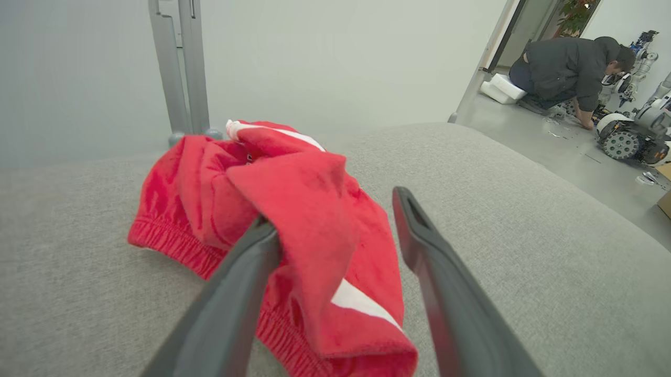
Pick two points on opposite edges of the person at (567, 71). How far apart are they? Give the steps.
Physical size ≈ 71.3 cm
Endpoints: (526, 45), (600, 93)
Size in the image = √((600 - 526)² + (93 - 45)²) = 88 px
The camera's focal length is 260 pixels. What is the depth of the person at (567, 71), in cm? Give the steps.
Distance from the camera = focal length · physical size / size in the image = 260 · 71.3 / 88 = 210.7 cm
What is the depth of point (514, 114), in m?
2.377
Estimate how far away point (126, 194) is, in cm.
22.1
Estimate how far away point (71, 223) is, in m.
0.185
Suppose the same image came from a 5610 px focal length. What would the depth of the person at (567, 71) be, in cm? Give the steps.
Distance from the camera = focal length · physical size / size in the image = 5610 · 71.3 / 88 = 4545.4 cm
